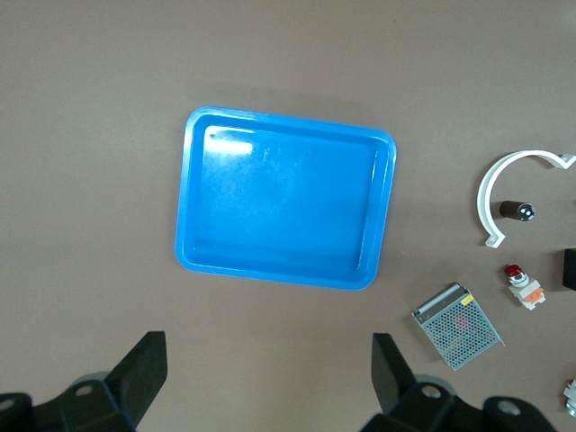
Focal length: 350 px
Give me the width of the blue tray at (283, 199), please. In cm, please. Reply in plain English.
roughly 33.5cm
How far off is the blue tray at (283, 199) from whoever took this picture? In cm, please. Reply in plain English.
Depth: 58.4cm.
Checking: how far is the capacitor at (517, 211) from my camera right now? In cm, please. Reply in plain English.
About 55.6cm.
